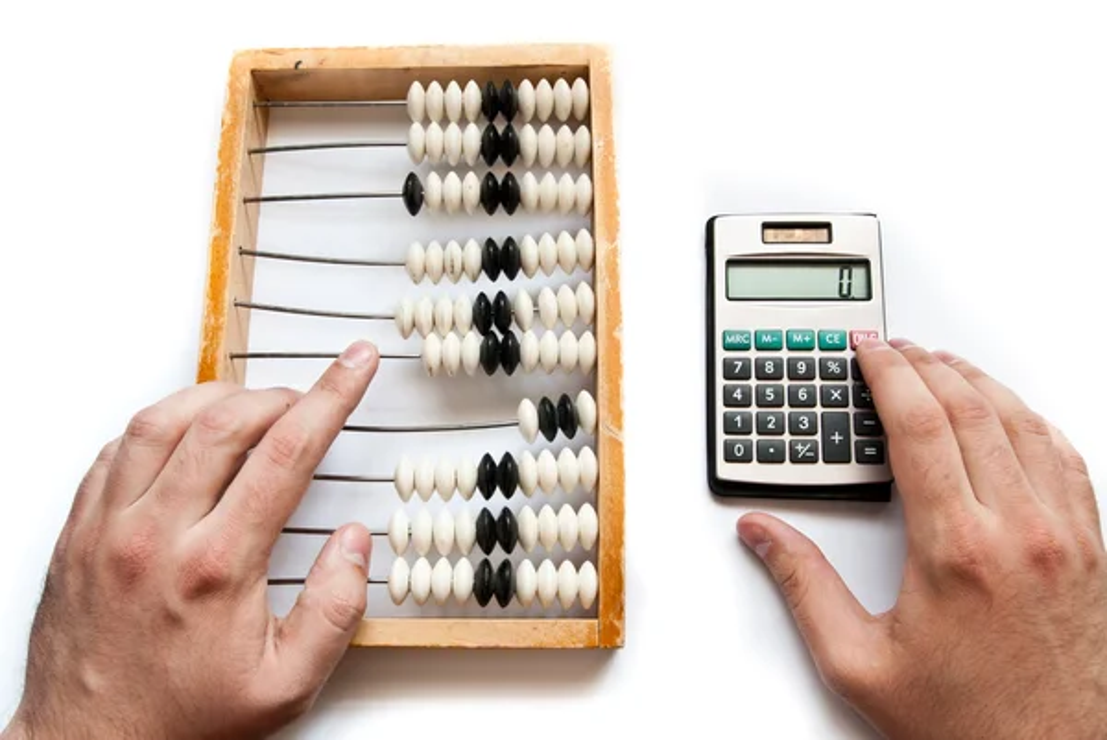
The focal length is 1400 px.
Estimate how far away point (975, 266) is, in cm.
61.0
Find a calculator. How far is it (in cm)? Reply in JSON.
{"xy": [792, 355], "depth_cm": 58.0}
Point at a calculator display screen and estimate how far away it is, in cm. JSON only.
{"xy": [799, 281], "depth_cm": 59.1}
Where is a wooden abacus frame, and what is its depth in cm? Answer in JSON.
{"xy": [607, 277], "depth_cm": 57.0}
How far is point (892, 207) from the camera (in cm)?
61.6
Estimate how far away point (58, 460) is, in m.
0.596
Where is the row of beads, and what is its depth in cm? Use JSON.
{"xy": [493, 582], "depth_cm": 55.4}
